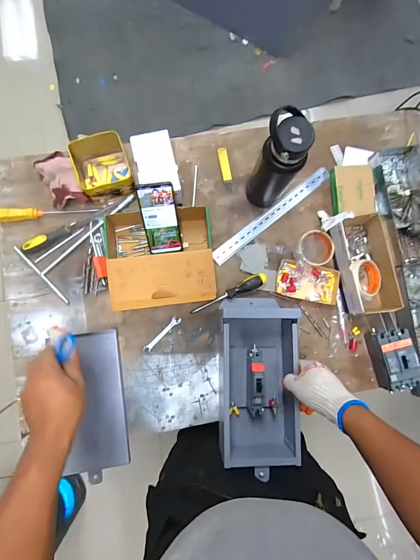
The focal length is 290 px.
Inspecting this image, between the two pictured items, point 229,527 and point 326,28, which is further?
point 326,28

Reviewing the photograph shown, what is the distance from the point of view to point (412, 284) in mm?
718

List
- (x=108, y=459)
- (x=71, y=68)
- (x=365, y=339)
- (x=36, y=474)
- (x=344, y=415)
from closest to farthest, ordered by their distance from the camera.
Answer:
(x=36, y=474) < (x=344, y=415) < (x=108, y=459) < (x=365, y=339) < (x=71, y=68)

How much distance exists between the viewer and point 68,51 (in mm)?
1366

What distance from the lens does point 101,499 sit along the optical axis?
1.23m

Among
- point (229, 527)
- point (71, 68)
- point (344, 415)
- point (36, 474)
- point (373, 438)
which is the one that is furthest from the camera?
point (71, 68)

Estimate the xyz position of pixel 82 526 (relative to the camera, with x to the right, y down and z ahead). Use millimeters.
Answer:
(-518, 999, 1174)

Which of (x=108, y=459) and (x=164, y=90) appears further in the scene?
(x=164, y=90)

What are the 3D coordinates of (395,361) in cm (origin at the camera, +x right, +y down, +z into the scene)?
(41.0, 18.0, 64.0)

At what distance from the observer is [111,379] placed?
648 mm

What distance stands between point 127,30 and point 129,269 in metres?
1.48

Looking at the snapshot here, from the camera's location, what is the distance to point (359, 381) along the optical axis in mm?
693

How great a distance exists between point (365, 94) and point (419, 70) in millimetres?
284

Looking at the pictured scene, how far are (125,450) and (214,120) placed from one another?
1.50 m

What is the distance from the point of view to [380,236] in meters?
0.68

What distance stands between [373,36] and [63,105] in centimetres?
154.2

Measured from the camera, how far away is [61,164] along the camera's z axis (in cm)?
67.5

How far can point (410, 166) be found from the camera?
0.76 meters

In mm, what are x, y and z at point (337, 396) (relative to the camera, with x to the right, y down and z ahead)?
(216, 198, 491)

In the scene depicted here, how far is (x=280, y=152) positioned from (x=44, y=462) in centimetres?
58.4

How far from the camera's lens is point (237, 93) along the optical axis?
149.1cm

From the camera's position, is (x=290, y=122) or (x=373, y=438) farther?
(x=290, y=122)

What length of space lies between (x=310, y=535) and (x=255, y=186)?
614mm
